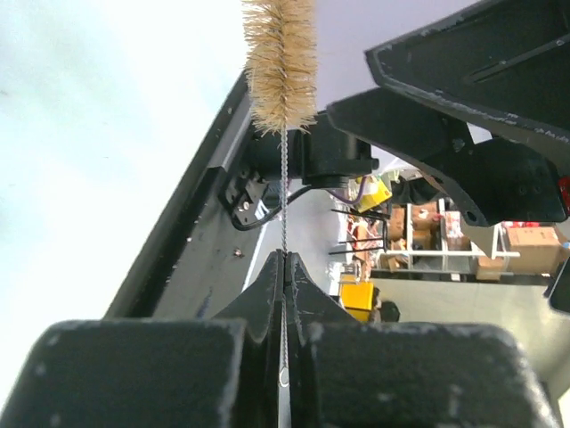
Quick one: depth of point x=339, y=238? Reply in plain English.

Depth: 0.929 meters.

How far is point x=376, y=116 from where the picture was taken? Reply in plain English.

Somewhere near 0.193 meters.

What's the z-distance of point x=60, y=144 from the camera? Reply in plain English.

Approximately 0.216 meters.

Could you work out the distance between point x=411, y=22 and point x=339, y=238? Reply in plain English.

Approximately 0.527 meters.

